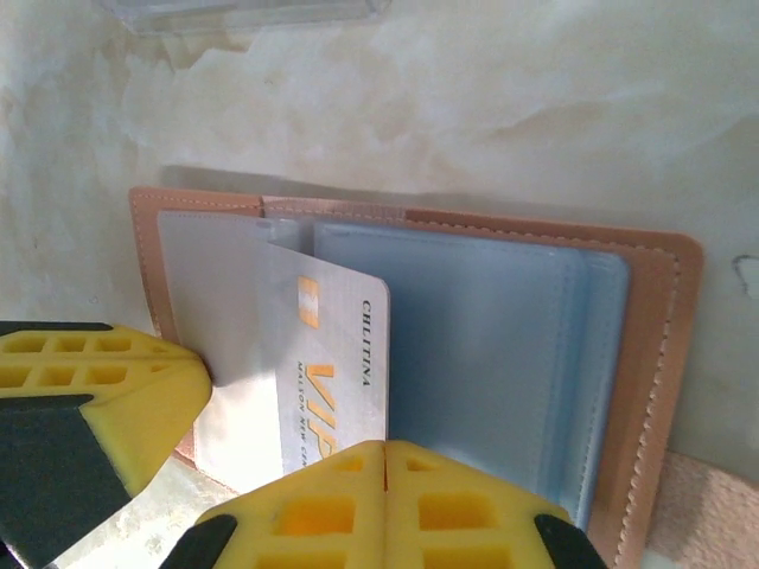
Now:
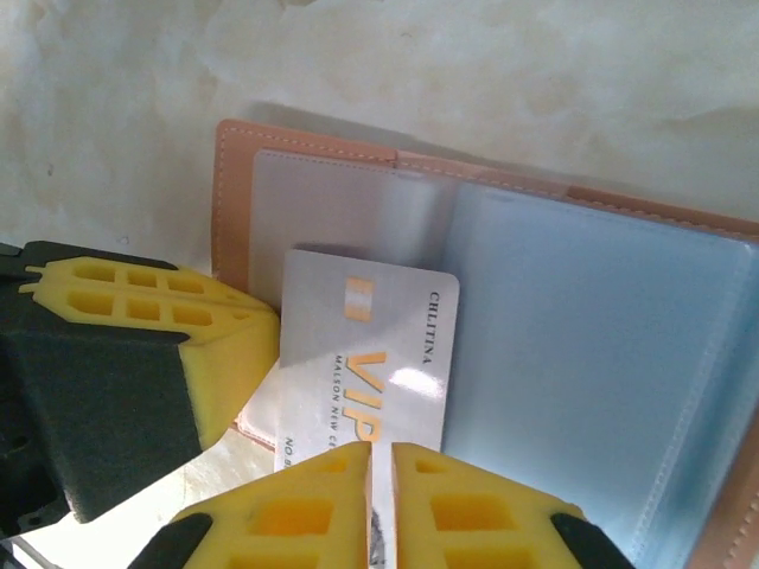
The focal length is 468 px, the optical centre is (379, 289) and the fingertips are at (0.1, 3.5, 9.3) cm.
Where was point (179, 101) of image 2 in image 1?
[113, 170]
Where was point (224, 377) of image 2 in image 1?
[138, 429]
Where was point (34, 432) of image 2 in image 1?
out of view
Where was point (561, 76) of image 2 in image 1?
[397, 100]
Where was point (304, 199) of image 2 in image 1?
[202, 251]
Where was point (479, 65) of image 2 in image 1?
[329, 101]
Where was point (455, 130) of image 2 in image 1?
[321, 167]
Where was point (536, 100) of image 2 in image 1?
[381, 126]
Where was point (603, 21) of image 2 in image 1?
[424, 39]
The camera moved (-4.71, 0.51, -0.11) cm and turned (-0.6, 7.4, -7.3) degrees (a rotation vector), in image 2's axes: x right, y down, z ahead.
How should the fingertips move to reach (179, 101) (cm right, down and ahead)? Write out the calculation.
Match in image 1: (113, 170)
Lens distortion: small
Corrected for the turn = (113, 170) rotated by (0.6, -7.4, 7.3) degrees = (45, 114)
Disparity in x = 45 - 179 = -134 px
Pixels from centre = 45 - 379 = -334 px
Depth = (focal length × move right - pixels from centre × move ahead) / disparity = (468 × (-4.71) - (-334) × (-0.11)) / (-134) = (-2204.28 - 36.74) / (-134) = -2241.02 / (-134) = 16.7 cm
Right of the camera = (x - centre x) × depth / focal length = (179 - 379) × 16.7 / 468 = -7.1 cm
Down from the camera = (y - centre y) × depth / focal length = (101 - 289) × 16.7 / 468 = -6.7 cm
From the fingertips = (right, down, depth) - fingertips = (-7.1, -6.7, 16.7) - (0.1, 3.5, 9.3) = (-7.2, -10.2, 7.4) cm
Between the fingers? no
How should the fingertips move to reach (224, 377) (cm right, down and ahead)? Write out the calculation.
Match in image 1: (138, 429)
Lens distortion: small
Corrected for the turn = (138, 429) rotated by (0.6, -7.4, 7.3) degrees = (39, 397)
Disparity in x = 39 - 224 = -185 px
Pixels from centre = 39 - 379 = -340 px
Depth = (focal length × move right - pixels from centre × move ahead) / disparity = (468 × (-4.71) - (-340) × (-0.11)) / (-185) = (-2204.28 - 37.4) / (-185) = -2241.68 / (-185) = 12.1 cm
Right of the camera = (x - centre x) × depth / focal length = (224 - 379) × 12.1 / 468 = -4.0 cm
Down from the camera = (y - centre y) × depth / focal length = (377 - 289) × 12.1 / 468 = 2.3 cm
From the fingertips = (right, down, depth) - fingertips = (-4.0, 2.3, 12.1) - (0.1, 3.5, 9.3) = (-4.1, -1.2, 2.8) cm
Between the fingers? no
